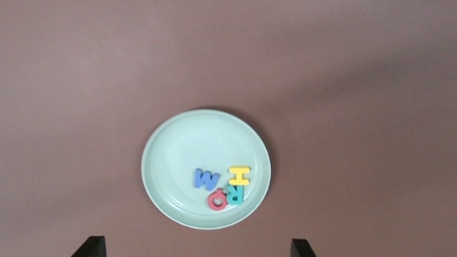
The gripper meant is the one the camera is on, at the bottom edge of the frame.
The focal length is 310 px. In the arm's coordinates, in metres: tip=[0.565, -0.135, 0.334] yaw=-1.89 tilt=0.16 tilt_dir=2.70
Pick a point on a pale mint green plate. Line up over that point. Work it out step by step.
Pale mint green plate: pixel (212, 141)
Spot straight below the gripper: (216, 124)
Offset right in the picture ≈ -0.008 m
Offset up in the picture ≈ -0.028 m
Picture right, in the arm's axes = (cos(yaw), sin(yaw)) = (cos(-1.89), sin(-1.89)) = (-0.314, -0.949)
Picture up, in the arm's axes = (-sin(yaw), cos(yaw)) = (0.949, -0.314)
Move = offset right × picture right + offset up × picture up = -0.008 × (-0.314, -0.949) + (-0.028) × (0.949, -0.314) = (-0.024, 0.016) m
Goal = tip + move = (0.565, -0.135) + (-0.024, 0.016) = (0.541, -0.119) m
Length of the move = √((-0.024)² + 0.016²) = 0.029 m
Already lined up (within 0.02 m)? 0.029 ≥ 0.02, so no
